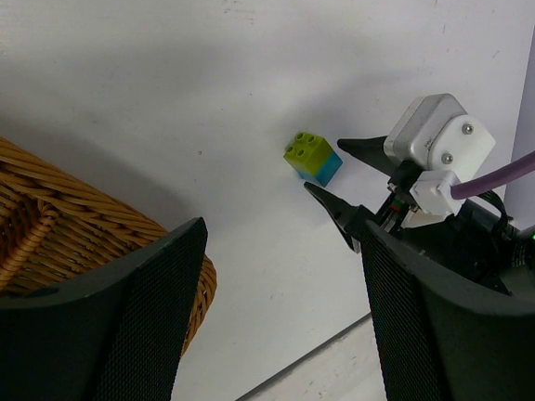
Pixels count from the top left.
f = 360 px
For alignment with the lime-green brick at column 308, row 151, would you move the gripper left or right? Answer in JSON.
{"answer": "right"}
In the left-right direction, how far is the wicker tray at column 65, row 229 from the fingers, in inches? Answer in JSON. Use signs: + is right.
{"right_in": -6}
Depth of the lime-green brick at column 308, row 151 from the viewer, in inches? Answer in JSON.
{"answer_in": 13}
